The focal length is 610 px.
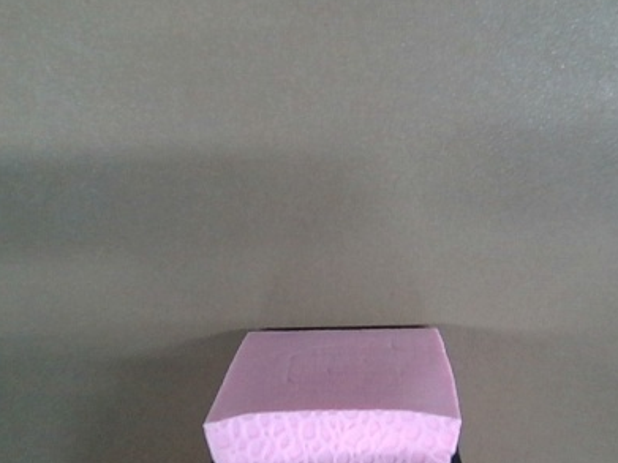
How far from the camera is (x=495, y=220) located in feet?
0.622

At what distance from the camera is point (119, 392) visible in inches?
8.20

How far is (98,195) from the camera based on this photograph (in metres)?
0.199

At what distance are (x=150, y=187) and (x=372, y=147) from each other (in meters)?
0.070

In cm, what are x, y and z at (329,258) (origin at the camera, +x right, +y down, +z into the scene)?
(0.7, 0.9, 19.5)

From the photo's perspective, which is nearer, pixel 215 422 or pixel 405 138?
pixel 215 422

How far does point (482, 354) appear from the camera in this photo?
0.197 metres

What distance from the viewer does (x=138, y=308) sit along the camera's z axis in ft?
0.667

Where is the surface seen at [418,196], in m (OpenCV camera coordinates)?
(0.034, -0.011, 0.190)

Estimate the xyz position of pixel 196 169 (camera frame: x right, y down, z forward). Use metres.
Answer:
(-0.034, -0.019, 0.195)

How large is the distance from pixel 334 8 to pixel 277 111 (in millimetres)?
35

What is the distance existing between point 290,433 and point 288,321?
2.60 inches

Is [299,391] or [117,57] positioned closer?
[299,391]

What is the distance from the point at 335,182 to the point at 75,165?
0.265 feet

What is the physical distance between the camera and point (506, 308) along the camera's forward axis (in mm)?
194

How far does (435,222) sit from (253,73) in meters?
0.072

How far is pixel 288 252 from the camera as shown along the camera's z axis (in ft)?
0.643

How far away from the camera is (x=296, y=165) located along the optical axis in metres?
0.192

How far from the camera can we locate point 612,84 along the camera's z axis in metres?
0.179

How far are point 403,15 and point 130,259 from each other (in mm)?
114

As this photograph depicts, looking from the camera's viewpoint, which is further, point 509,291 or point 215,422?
point 509,291
